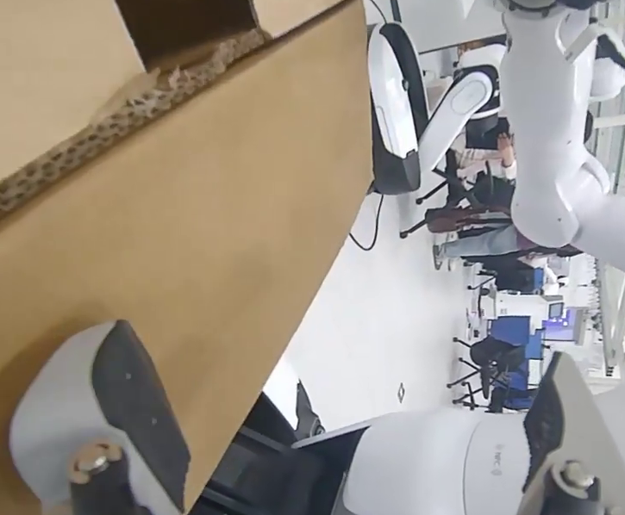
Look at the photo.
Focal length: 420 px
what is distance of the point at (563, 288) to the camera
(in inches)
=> about 192.0in
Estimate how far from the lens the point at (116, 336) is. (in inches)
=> about 4.0in
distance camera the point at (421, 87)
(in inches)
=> about 80.1in
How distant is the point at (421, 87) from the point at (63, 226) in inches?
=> about 85.0in
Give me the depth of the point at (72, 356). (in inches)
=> about 3.6in
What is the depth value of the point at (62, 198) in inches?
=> about 4.1in
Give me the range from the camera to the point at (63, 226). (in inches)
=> about 4.1in
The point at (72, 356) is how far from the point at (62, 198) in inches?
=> about 1.5in
